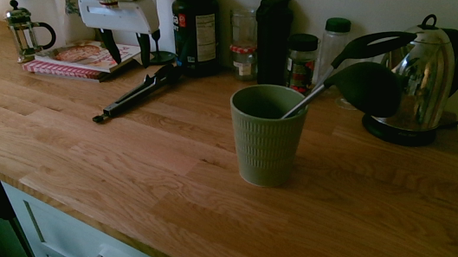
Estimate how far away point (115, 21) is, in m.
0.768
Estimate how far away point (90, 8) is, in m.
0.777
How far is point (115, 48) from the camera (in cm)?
84.8
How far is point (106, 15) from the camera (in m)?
0.767
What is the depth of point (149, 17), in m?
0.729
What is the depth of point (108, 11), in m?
0.762
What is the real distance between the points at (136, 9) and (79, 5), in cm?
16.4
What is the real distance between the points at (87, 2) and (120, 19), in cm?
8.9
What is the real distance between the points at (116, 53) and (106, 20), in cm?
9.6
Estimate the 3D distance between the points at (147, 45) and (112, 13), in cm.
10.3
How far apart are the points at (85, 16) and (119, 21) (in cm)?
10.0
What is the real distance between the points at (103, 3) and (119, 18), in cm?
4.5
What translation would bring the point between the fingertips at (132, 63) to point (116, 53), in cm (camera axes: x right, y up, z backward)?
-4.0, 2.5, 0.4
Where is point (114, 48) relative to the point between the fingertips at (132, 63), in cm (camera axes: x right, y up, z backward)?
-4.2, 3.6, 1.3
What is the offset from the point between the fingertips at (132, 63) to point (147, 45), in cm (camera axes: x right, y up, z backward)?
4.9, 3.4, 5.0
